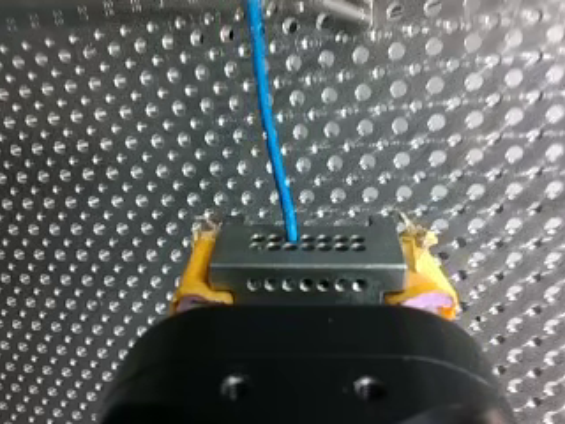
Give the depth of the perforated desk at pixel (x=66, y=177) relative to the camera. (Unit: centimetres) 39.7 centimetres
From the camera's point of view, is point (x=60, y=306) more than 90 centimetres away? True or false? false
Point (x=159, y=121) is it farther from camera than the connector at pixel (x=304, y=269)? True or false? true
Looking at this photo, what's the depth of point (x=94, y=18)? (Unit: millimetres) 356 millimetres
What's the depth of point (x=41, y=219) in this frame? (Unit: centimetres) 41.3 centimetres
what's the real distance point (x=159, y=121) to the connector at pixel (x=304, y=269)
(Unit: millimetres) 269 millimetres
